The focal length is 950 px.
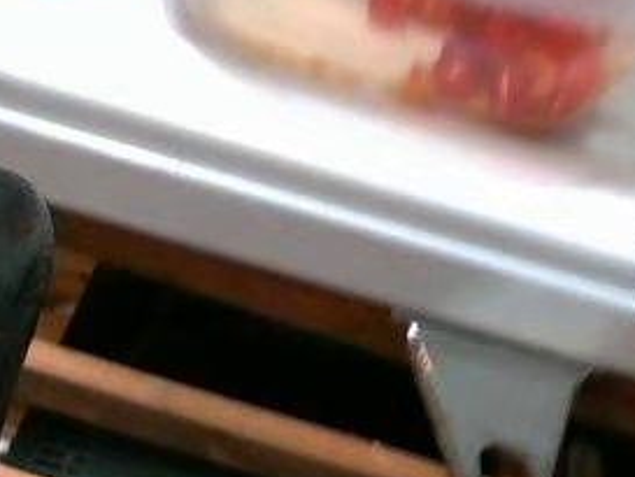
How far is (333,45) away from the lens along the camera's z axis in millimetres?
196

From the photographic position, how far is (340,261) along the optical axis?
19.1 centimetres

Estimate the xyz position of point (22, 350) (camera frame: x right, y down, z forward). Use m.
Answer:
(-0.029, 0.011, 0.093)

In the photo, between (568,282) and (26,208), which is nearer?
(26,208)

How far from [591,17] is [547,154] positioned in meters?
0.030

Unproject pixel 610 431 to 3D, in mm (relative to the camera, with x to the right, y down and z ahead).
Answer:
(63, 41, 209)

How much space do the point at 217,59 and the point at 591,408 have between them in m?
0.107

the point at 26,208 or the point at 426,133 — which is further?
the point at 426,133

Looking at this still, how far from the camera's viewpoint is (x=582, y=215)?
19.0 centimetres

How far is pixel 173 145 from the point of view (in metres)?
0.181

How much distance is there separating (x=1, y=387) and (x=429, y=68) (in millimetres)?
131

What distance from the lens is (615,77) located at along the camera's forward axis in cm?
20.4

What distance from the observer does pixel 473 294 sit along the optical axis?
0.191 meters

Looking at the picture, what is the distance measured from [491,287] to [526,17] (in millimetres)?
55

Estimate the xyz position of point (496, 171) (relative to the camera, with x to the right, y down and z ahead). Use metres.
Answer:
(0.036, -0.014, 0.192)

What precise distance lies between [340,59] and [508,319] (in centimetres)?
6.4

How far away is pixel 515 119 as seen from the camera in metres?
0.202

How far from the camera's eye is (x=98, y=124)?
7.06 inches

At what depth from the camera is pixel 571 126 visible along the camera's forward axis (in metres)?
0.207

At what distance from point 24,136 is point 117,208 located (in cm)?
2.4
